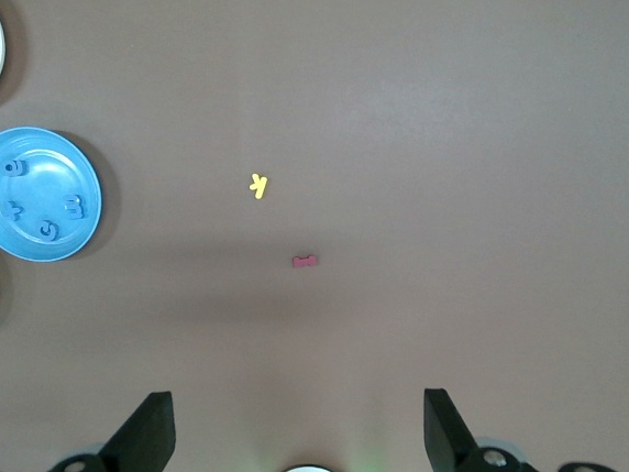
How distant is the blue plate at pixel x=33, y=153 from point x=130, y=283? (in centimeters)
23.9 centimeters
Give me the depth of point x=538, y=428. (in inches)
26.7 inches
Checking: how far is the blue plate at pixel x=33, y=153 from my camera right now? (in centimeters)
64.4 centimeters
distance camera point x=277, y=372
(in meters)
0.687 meters
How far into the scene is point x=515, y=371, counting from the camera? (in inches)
26.1 inches
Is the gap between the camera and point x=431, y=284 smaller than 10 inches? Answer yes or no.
No
